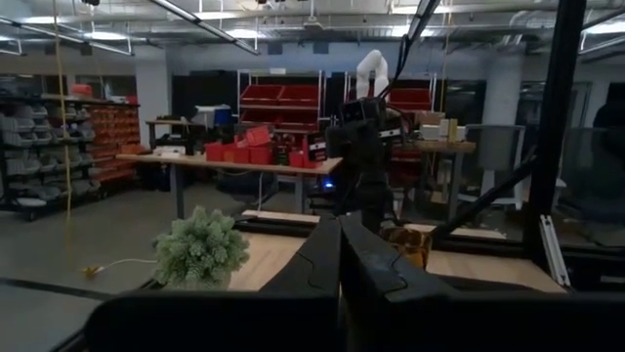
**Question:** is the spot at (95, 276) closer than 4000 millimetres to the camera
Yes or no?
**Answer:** Yes.

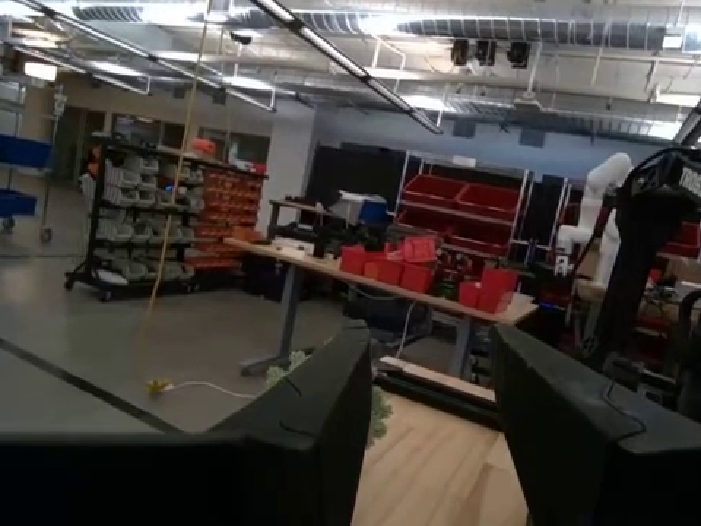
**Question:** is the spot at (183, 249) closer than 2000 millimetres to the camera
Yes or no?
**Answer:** No.

